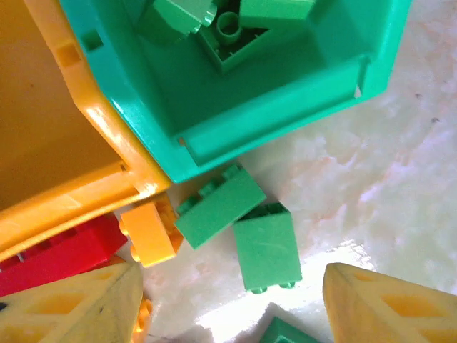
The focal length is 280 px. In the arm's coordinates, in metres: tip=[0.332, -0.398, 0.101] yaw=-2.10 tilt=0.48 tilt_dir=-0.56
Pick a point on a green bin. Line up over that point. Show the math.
Green bin: pixel (271, 121)
Spot straight below the gripper: (230, 224)
Gap right in the picture ≈ 0.019 m
Gap up in the picture ≈ 0.053 m
Picture right, in the arm's axes = (cos(yaw), sin(yaw)) = (cos(-2.10), sin(-2.10)) = (-0.505, -0.863)
Picture up, in the arm's axes = (-sin(yaw), cos(yaw)) = (0.863, -0.505)
Move = gap right × picture right + gap up × picture up = 0.019 × (-0.505, -0.863) + 0.053 × (0.863, -0.505) = (0.036, -0.043) m
Goal = tip + move = (0.332, -0.398) + (0.036, -0.043) = (0.368, -0.441) m
Length of the move = √(0.036² + (-0.043)²) = 0.056 m
Lined up before the move (within 0.02 m)? 0.056 ≥ 0.02, so no
